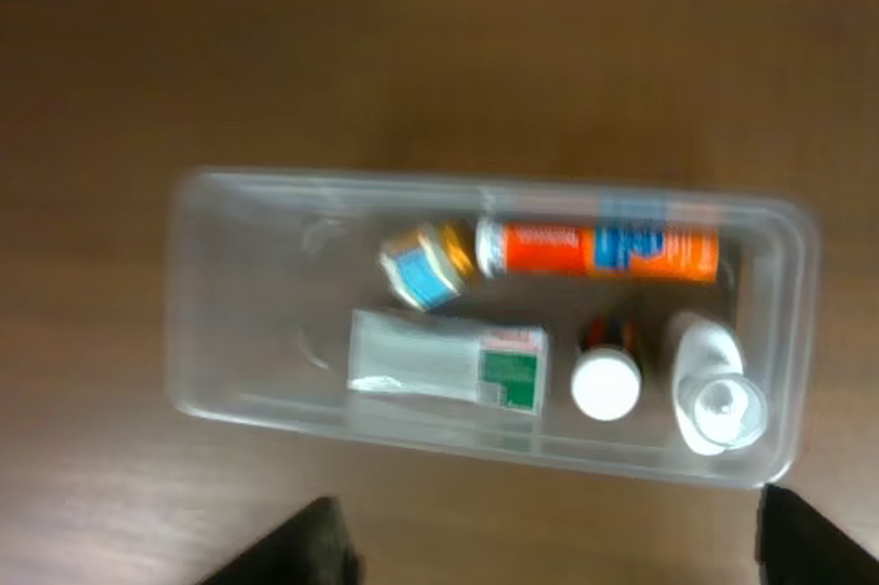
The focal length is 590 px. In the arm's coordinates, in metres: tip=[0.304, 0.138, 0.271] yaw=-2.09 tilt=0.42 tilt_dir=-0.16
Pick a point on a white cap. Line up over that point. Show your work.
White cap: at (608, 376)
Where the gripper would land: (588, 376)
Error right in the picture: about 0.008 m
Error up in the picture: about 0.000 m
Picture right, in the arm's axes = (cos(yaw), sin(yaw)) = (cos(-2.09), sin(-2.09)) = (-0.496, -0.868)
Picture up, in the arm's axes = (-sin(yaw), cos(yaw)) = (0.868, -0.496)
Move = error right * picture right + error up * picture up = 0.008 * (-0.496, -0.868) + 0.000 * (0.868, -0.496) = (-0.004, -0.007) m
Goal = tip + move = (0.304, 0.138) + (-0.004, -0.007) = (0.300, 0.131) m
Length of the move = sqrt((-0.004)^2 + (-0.007)^2) = 0.008 m
Already lined up (within 0.02 m)? 0.008 < 0.02, so yes
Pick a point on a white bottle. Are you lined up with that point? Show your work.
White bottle: at (717, 398)
Where the gripper would land: (588, 376)
Error right in the picture: about 0.054 m
Error up in the picture: about -0.007 m
Picture right, in the arm's axes = (cos(yaw), sin(yaw)) = (cos(-2.09), sin(-2.09)) = (-0.496, -0.868)
Picture up, in the arm's axes = (-sin(yaw), cos(yaw)) = (0.868, -0.496)
Move = error right * picture right + error up * picture up = 0.054 * (-0.496, -0.868) + (-0.007) * (0.868, -0.496) = (-0.033, -0.043) m
Goal = tip + move = (0.304, 0.138) + (-0.033, -0.043) = (0.271, 0.095) m
Length of the move = sqrt((-0.033)^2 + (-0.043)^2) = 0.054 m
Lined up (within 0.02 m)? 0.054 >= 0.02, so no
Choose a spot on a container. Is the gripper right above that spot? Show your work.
Container: at (279, 232)
Where the gripper would land: (588, 376)
Error right in the picture: about -0.221 m
Error up in the picture: about 0.076 m
Picture right, in the arm's axes = (cos(yaw), sin(yaw)) = (cos(-2.09), sin(-2.09)) = (-0.496, -0.868)
Picture up, in the arm's axes = (-sin(yaw), cos(yaw)) = (0.868, -0.496)
Move = error right * picture right + error up * picture up = -0.221 * (-0.496, -0.868) + 0.076 * (0.868, -0.496) = (0.176, 0.154) m
Goal = tip + move = (0.304, 0.138) + (0.176, 0.154) = (0.480, 0.292) m
Length of the move = sqrt(0.176^2 + 0.154^2) = 0.234 m
Lined up (within 0.02 m)? 0.234 >= 0.02, so no
